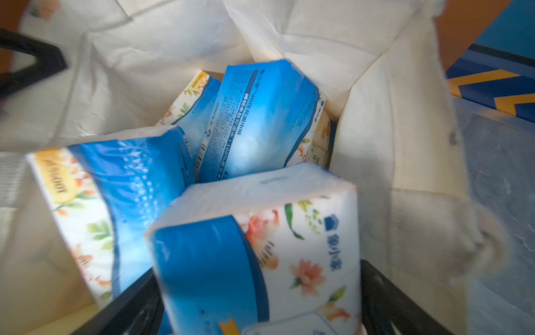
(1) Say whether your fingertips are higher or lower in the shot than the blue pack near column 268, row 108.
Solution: In the shot, the fingertips appear lower than the blue pack near column 268, row 108.
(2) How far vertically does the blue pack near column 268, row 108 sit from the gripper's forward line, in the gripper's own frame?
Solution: It's 5.8 centimetres up.
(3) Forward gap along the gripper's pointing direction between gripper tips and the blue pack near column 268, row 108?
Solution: Around 9.0 centimetres forward.
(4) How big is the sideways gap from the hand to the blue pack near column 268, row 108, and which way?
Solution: 0.3 centimetres right, approximately.
